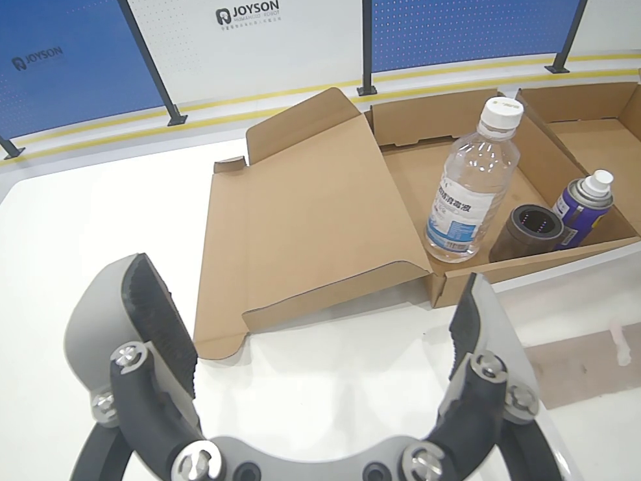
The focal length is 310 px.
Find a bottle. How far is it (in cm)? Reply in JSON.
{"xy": [470, 188], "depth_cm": 28.9}
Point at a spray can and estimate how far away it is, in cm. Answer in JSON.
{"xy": [583, 202], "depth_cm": 28.9}
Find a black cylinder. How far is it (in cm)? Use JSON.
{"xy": [534, 230], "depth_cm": 32.7}
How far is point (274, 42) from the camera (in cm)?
204.8
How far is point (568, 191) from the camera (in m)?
0.302
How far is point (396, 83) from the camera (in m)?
2.293
